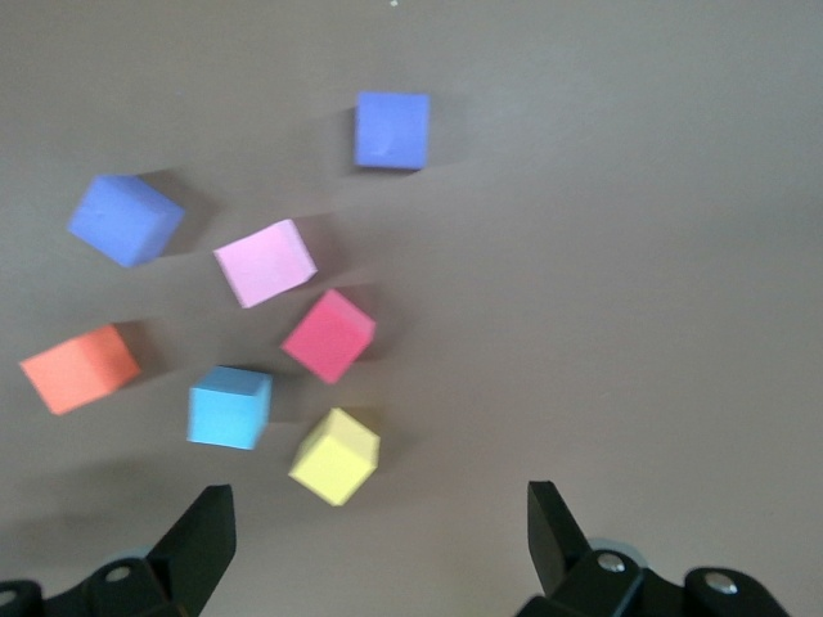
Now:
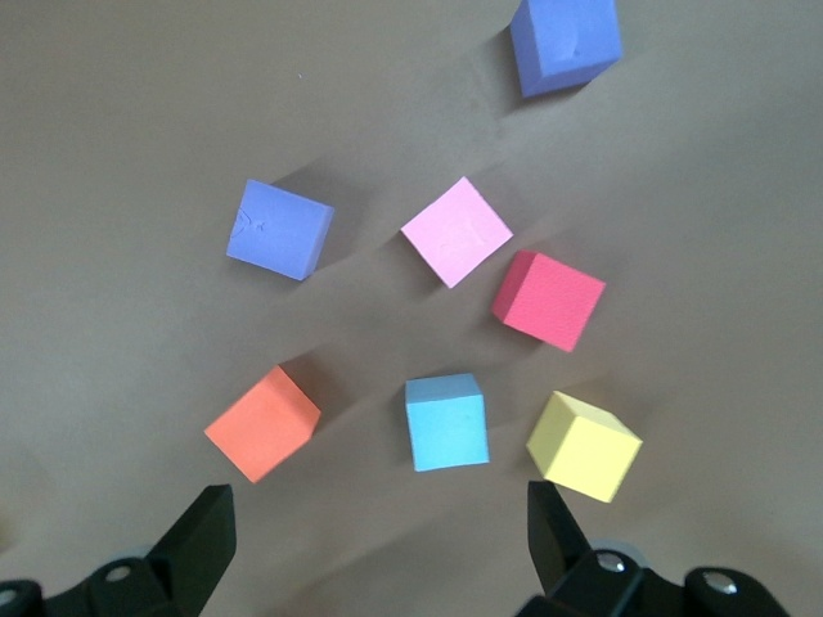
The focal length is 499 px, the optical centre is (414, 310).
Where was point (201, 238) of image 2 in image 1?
[66, 201]
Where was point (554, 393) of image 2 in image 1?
[332, 410]
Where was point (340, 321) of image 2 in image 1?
[170, 303]
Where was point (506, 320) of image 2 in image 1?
[284, 345]
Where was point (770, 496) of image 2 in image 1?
[490, 536]
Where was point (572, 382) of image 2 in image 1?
[352, 404]
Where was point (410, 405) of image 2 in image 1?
[196, 389]
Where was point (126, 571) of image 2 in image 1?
on the gripper
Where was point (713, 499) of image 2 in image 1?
[444, 526]
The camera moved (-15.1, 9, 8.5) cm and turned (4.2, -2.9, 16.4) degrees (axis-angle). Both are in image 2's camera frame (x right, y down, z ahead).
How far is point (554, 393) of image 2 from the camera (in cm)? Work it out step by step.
Match in image 1: (332, 410)
Lens distortion: small
With the camera's turn undone = (332, 410) rotated by (-4.2, 2.9, -16.4) degrees = (393, 463)
Disparity in x = 393 - 554 = -161 px
Pixels from centre = 393 - 414 = -21 px
Depth = (focal length * move right - pixels from centre * move ahead) / disparity = (499 * (-15.1) - (-21) * 8.5) / (-161) = (-7534.9 - (-178.5)) / (-161) = -7356.4 / (-161) = 45.7 cm
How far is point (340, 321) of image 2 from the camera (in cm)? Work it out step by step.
Match in image 1: (170, 303)
Lens distortion: small
With the camera's turn undone = (170, 303) rotated by (-4.2, 2.9, -16.4) degrees = (212, 403)
Disparity in x = 212 - 340 = -128 px
Pixels from centre = 212 - 414 = -202 px
Depth = (focal length * move right - pixels from centre * move ahead) / disparity = (499 * (-15.1) - (-202) * 8.5) / (-128) = (-7534.9 - (-1717)) / (-128) = -5817.9 / (-128) = 45.5 cm
